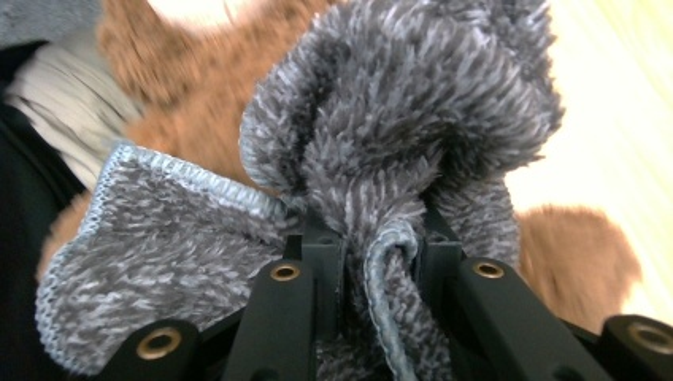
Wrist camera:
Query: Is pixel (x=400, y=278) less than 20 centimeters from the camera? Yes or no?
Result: Yes.
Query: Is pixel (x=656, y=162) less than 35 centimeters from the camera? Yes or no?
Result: Yes.
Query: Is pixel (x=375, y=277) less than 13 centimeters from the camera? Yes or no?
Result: Yes.
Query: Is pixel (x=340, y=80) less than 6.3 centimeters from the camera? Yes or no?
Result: No.
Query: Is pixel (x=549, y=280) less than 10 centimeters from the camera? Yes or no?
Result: No.
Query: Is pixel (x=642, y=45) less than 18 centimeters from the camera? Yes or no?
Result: No.
